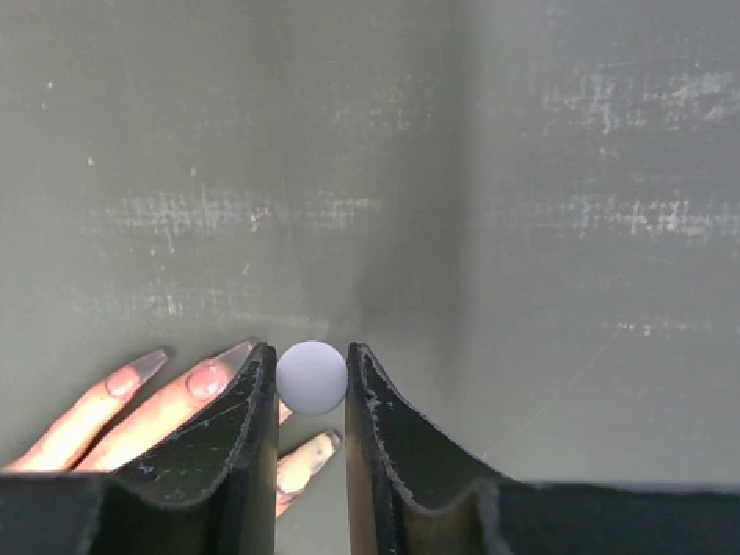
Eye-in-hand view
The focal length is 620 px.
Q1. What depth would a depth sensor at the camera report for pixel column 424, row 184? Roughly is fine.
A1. Around 156 mm.

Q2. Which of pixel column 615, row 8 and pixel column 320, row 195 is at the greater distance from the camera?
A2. Pixel column 320, row 195 is the farther one.

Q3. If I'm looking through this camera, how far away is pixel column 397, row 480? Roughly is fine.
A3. Roughly 73 mm.

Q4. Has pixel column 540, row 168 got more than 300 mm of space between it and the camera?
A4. No.

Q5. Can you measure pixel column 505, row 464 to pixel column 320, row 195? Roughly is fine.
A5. The distance is about 93 mm.

